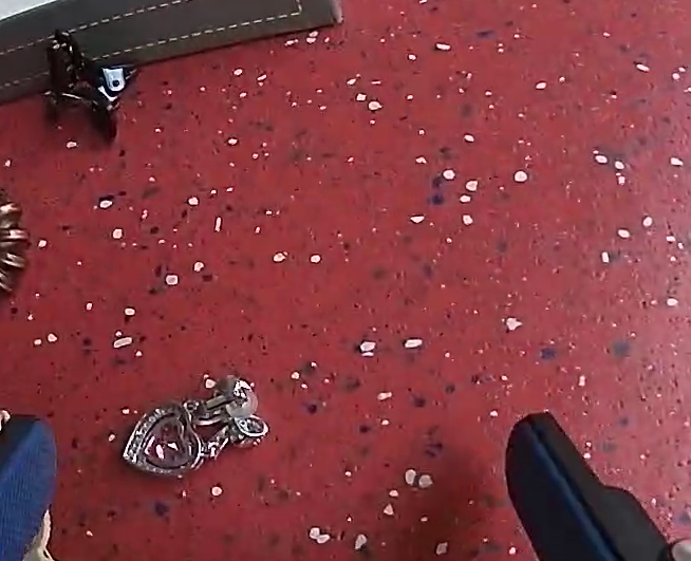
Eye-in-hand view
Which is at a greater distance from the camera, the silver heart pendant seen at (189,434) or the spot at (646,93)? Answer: the spot at (646,93)
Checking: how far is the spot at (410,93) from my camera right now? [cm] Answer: 17.6 cm
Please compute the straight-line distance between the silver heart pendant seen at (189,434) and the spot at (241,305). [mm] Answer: 34 mm
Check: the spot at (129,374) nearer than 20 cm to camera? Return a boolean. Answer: true
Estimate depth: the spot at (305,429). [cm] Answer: 14.2 cm
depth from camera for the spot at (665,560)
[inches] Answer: 3.0 in
